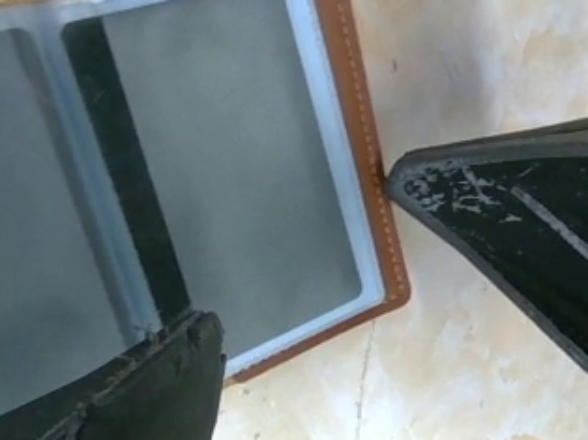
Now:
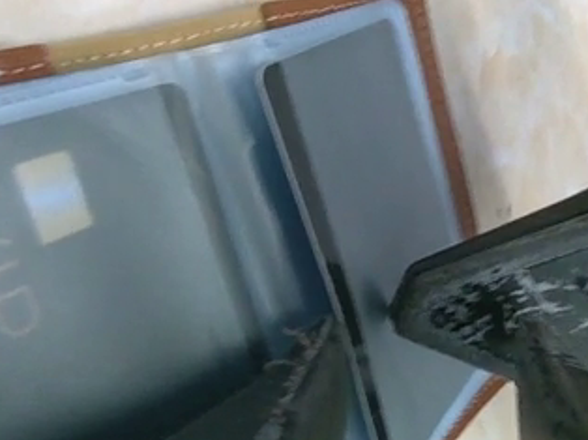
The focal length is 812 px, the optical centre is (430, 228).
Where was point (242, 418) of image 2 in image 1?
on the gripper
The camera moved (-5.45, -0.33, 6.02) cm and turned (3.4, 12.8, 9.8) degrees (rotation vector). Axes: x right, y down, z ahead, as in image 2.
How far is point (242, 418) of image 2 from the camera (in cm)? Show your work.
Match in image 1: it moves with the camera, so can't triangulate
Depth by eye ~ 9.4 cm
